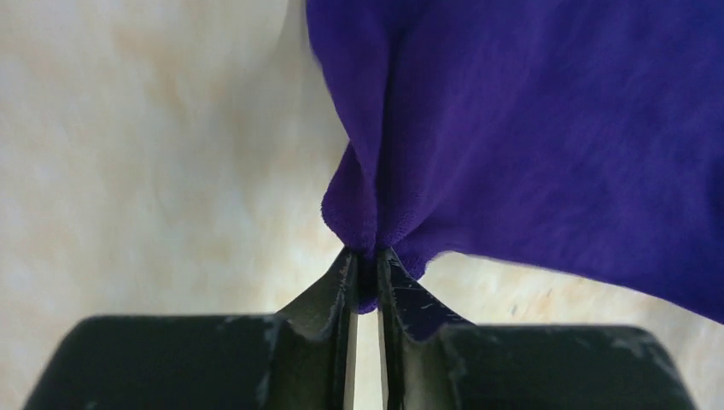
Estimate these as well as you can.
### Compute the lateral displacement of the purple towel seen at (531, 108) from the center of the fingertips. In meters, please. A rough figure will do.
right: 0.13

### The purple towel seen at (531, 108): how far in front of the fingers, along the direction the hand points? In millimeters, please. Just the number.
157

